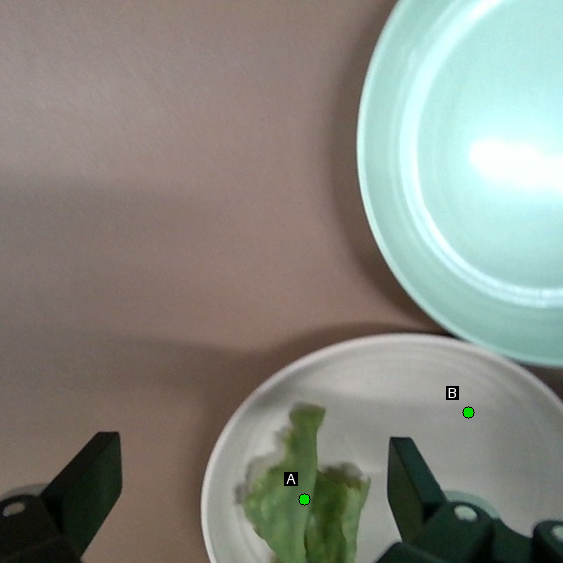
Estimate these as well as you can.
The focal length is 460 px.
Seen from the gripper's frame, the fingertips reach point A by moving 2.0 centimeters right, 4.5 centimeters down and 5.1 centimeters forward.
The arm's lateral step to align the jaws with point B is 10.4 centimeters right.
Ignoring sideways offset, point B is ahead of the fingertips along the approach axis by 6.5 centimeters.
